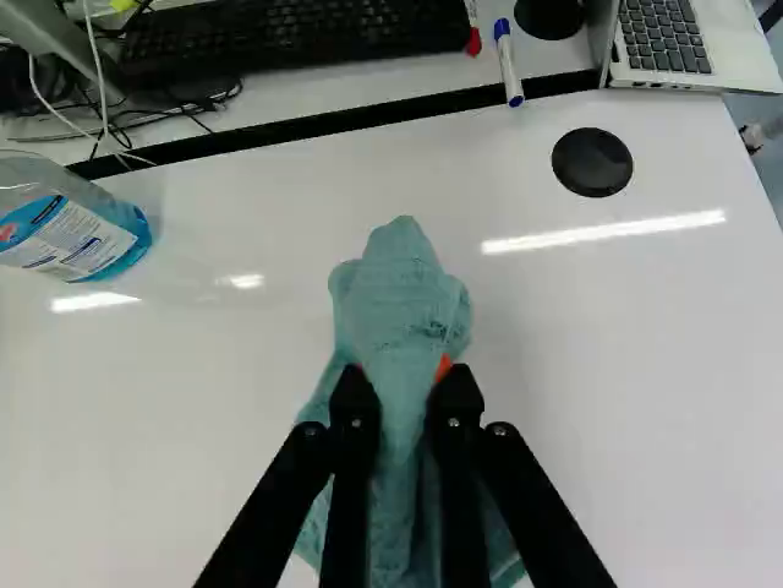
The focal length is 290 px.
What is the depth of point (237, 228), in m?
0.339
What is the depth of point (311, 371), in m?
0.304
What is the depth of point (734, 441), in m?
0.272
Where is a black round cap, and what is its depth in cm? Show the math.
Location: (592, 162)
Edge pixels: (552, 162), (633, 162)
Span in pixels = 633 − 552 = 81 px
Actual span ≈ 9.2 cm
Distance = focal length × actual span ÷ span in pixels = 290 × 9.2 ÷ 81 = 32.9 cm
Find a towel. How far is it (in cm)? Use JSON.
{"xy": [399, 301], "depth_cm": 14.2}
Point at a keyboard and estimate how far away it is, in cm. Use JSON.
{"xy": [293, 33], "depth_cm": 34.6}
